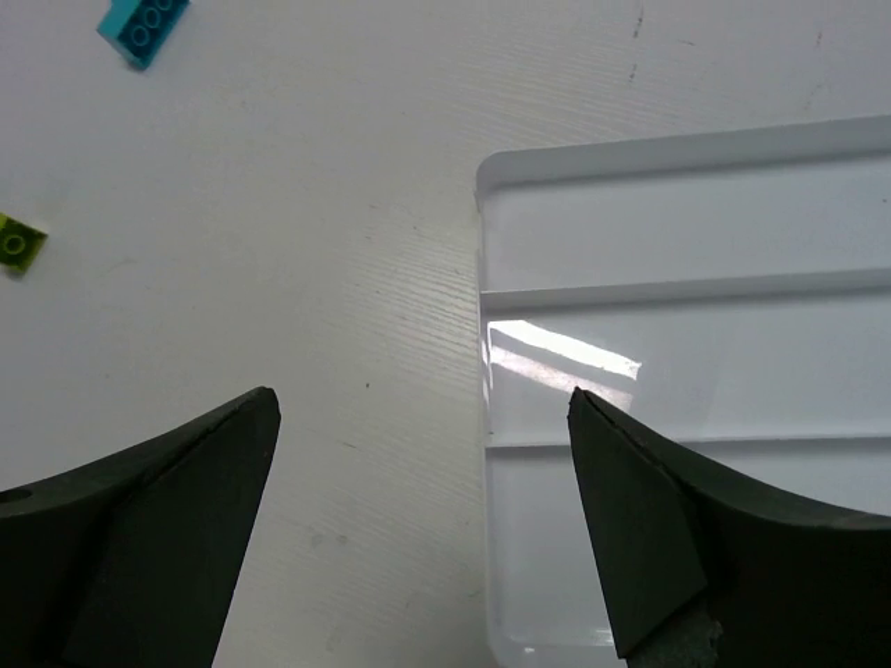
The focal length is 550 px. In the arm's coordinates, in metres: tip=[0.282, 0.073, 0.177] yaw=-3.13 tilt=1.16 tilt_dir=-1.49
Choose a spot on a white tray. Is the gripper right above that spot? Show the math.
White tray: at (694, 279)
Going straight down, the gripper lands at: (480, 446)
Offset right in the picture: about 0.119 m
Offset up in the picture: about 0.090 m
Picture right, in the arm's axes = (cos(yaw), sin(yaw)) = (cos(-3.13), sin(-3.13)) = (-1.000, -0.012)
Picture up, in the arm's axes = (-sin(yaw), cos(yaw)) = (0.012, -1.000)
Move = offset right * picture right + offset up * picture up = 0.119 * (-1.000, -0.012) + 0.090 * (0.012, -1.000) = (-0.118, -0.091) m
Goal = tip + move = (0.282, 0.073) + (-0.118, -0.091) = (0.164, -0.018) m
Length of the move = sqrt((-0.118)^2 + (-0.091)^2) = 0.149 m
Lined up (within 0.02 m)? 0.149 >= 0.02, so no
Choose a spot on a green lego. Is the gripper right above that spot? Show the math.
Green lego: at (20, 240)
Going straight down, the gripper lands at: (480, 446)
Offset right in the picture: about -0.312 m
Offset up in the picture: about 0.139 m
Picture right, in the arm's axes = (cos(yaw), sin(yaw)) = (cos(-3.13), sin(-3.13)) = (-1.000, -0.012)
Picture up, in the arm's axes = (-sin(yaw), cos(yaw)) = (0.012, -1.000)
Move = offset right * picture right + offset up * picture up = -0.312 * (-1.000, -0.012) + 0.139 * (0.012, -1.000) = (0.314, -0.135) m
Goal = tip + move = (0.282, 0.073) + (0.314, -0.135) = (0.596, -0.062) m
Length of the move = sqrt(0.314^2 + (-0.135)^2) = 0.342 m
Lined up (within 0.02 m)? 0.342 >= 0.02, so no
